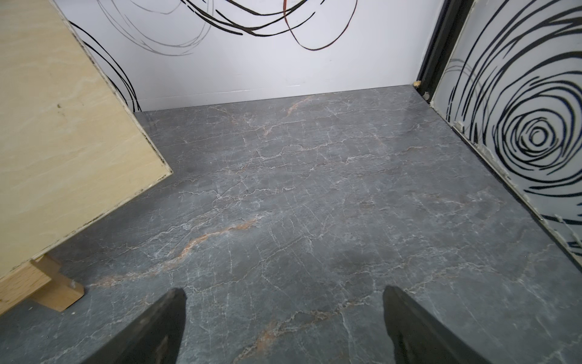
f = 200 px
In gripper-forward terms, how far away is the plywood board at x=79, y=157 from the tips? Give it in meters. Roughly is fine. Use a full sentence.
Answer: The remaining forward travel before the fingers are even with the plywood board at x=79, y=157 is 0.10 m.
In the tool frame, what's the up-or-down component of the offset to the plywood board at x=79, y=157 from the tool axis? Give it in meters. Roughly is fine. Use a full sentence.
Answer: Seen from the wrist camera, the plywood board at x=79, y=157 sits off the gripper axis vertically, at 0.03 m up.
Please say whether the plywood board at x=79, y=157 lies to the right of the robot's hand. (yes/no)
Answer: no
